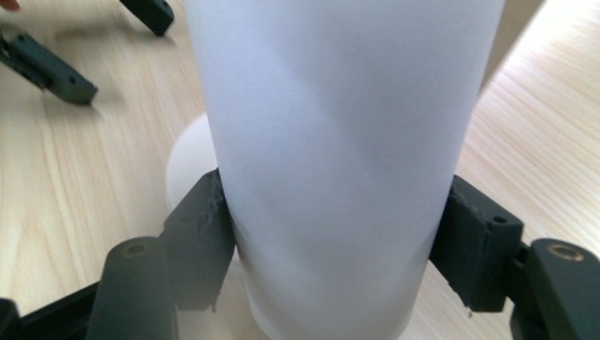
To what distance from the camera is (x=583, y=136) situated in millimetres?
195

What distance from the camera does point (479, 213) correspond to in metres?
0.070

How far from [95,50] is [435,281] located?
0.840 ft

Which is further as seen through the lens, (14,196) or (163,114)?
(163,114)

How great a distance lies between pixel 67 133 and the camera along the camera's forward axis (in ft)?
0.559

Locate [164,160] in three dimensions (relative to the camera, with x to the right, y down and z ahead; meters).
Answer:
(-0.072, -0.005, 0.165)

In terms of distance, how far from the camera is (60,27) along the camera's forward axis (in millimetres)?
228

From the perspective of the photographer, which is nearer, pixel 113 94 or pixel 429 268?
pixel 429 268

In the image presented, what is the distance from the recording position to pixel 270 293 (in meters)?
0.080

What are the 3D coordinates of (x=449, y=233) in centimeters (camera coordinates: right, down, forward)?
(3.9, 1.6, 7.9)

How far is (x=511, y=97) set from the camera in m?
0.213

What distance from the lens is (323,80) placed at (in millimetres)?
44

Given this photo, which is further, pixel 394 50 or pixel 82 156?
pixel 82 156

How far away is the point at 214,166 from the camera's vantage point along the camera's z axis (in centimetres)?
15.4

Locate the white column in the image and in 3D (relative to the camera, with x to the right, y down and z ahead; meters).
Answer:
(340,106), at (0.006, -0.009, 0.046)

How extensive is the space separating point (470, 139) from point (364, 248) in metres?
0.158

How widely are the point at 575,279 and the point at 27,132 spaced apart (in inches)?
9.18
